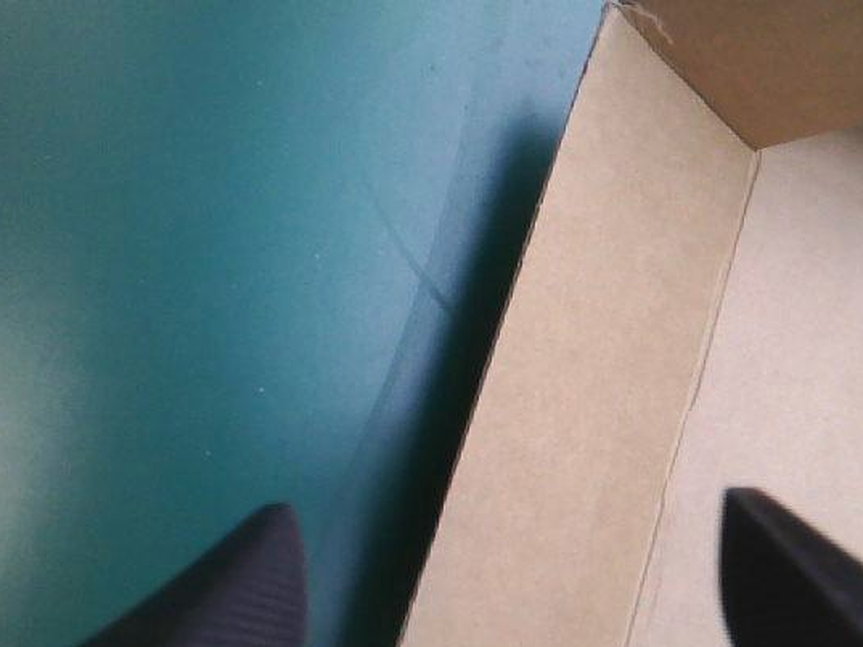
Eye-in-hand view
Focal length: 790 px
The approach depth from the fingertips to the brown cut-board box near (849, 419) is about 18.7 cm.
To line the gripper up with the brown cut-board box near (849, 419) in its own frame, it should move 13.9 cm to the right and 7.0 cm down.
